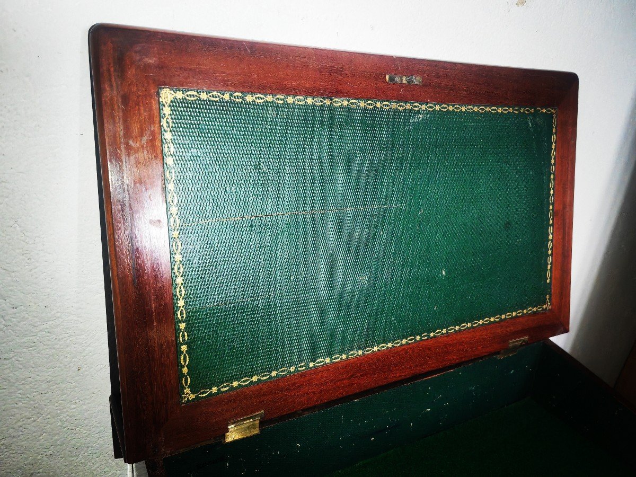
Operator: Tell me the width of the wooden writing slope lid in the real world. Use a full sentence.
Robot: The breadth of the wooden writing slope lid is about 460 millimetres.
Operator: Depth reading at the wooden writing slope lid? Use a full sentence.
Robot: The estimated depth of the wooden writing slope lid from the camera is 428 millimetres.
